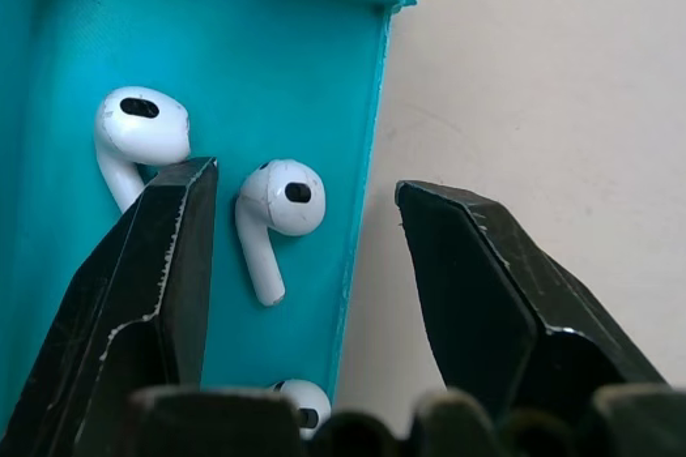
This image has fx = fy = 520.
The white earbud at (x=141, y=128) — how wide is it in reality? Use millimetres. 20 mm, roughly.
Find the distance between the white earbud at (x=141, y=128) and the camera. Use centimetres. That's 9 cm.
